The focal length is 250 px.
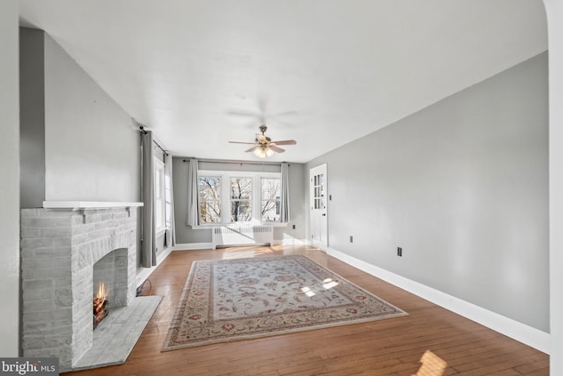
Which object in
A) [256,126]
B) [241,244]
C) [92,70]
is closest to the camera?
[92,70]

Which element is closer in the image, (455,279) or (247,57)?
(247,57)

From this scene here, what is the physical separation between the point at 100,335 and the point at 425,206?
12.5 ft

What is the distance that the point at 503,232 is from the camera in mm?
2381

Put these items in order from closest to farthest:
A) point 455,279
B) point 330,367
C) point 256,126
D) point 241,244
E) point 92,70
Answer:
point 330,367, point 92,70, point 455,279, point 256,126, point 241,244

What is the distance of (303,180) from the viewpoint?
7574 millimetres

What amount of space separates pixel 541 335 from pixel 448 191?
1470 mm

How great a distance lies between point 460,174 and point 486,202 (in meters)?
0.40

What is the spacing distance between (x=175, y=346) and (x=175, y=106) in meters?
2.61

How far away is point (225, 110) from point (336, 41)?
1791 millimetres

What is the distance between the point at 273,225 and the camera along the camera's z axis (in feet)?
23.2

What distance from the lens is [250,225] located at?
7.01 meters

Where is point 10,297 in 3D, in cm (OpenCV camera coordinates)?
(-64, 26, 60)

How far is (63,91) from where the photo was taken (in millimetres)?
2072

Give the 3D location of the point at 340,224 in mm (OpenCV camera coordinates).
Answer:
(1271, 784, 5445)

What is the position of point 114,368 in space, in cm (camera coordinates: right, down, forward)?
(-129, 139, 195)

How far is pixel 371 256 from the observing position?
4344 millimetres

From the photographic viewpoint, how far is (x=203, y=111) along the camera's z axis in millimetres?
3316

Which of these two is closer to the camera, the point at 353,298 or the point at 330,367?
the point at 330,367

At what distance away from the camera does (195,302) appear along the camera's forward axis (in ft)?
10.4

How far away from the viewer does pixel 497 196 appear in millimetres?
2436

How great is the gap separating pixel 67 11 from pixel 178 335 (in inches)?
105

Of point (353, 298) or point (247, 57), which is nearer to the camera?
point (247, 57)
